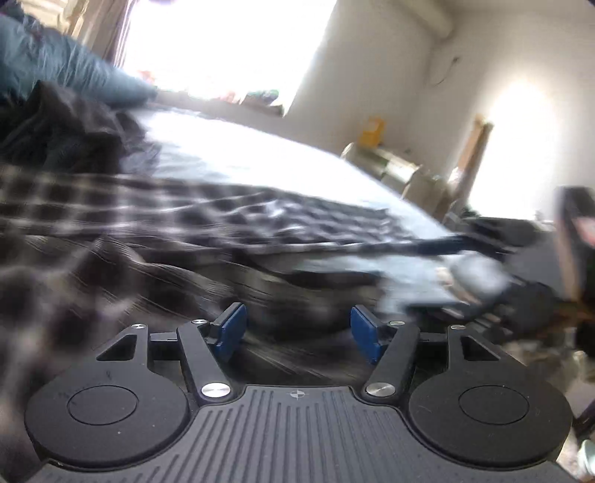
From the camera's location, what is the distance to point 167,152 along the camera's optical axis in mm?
579

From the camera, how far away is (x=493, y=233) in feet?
0.73

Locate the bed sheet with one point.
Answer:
(260, 159)

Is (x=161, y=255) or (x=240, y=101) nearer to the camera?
(x=161, y=255)

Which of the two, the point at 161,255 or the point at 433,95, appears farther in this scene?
the point at 433,95

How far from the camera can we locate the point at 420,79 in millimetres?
2234

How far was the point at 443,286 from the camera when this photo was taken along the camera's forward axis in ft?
1.43

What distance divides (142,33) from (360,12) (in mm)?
1851

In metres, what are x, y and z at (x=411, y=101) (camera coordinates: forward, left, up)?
(2.317, -1.094, 1.396)

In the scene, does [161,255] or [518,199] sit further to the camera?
[518,199]

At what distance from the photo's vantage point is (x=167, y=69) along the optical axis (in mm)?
1822

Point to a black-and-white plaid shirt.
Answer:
(222, 215)

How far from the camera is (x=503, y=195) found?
1574 millimetres

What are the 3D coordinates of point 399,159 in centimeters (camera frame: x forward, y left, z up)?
(195.0, -76.1, 63.3)

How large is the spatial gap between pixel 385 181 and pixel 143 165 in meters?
1.92

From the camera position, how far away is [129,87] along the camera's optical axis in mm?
876

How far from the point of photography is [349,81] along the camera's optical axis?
6.863ft

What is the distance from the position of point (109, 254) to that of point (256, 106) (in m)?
2.16

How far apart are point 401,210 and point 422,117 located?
1900 millimetres
